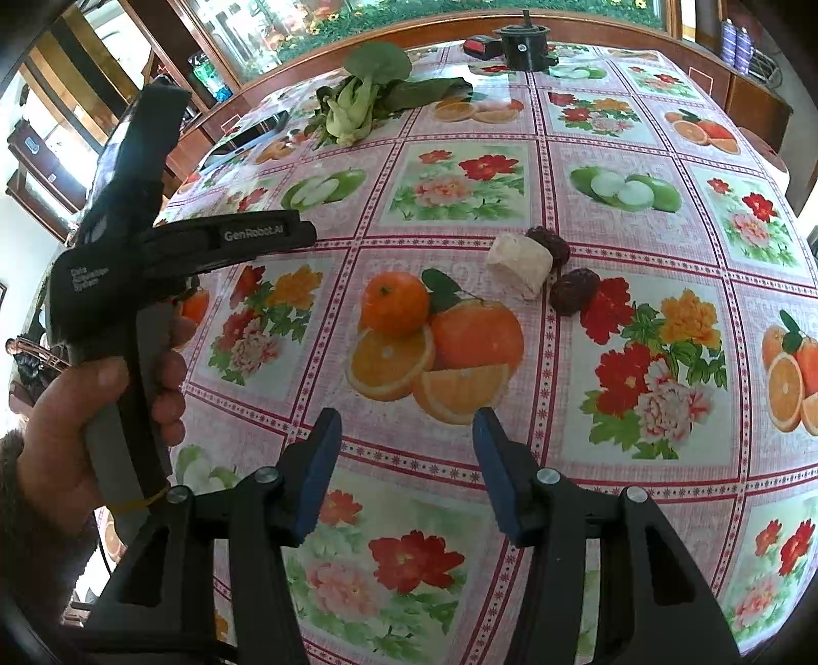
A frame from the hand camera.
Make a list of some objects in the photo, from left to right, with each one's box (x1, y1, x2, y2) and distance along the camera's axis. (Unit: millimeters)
orange tangerine: [345, 325, 434, 402]; 159 mm
orange tangerine: [413, 364, 511, 425]; 143 mm
orange tangerine: [431, 299, 524, 374]; 152 mm
orange tangerine: [434, 101, 474, 122]; 243 mm
orange tangerine: [472, 108, 519, 124]; 223 mm
white food block: [486, 233, 553, 300]; 130 mm

